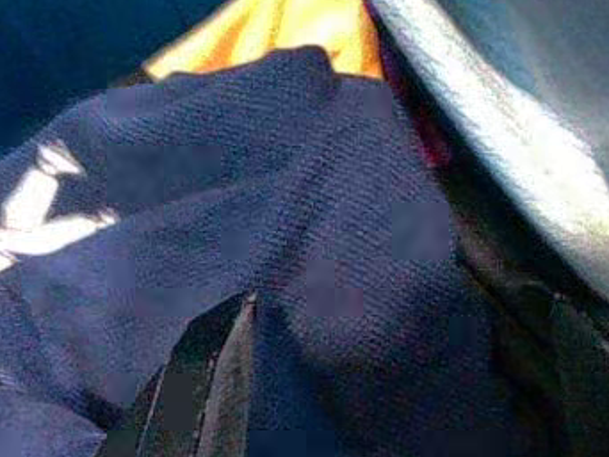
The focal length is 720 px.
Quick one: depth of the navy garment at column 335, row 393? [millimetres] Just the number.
127
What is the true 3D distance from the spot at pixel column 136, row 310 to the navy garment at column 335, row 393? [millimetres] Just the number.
43
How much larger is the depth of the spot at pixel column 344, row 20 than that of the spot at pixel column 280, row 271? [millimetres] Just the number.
56
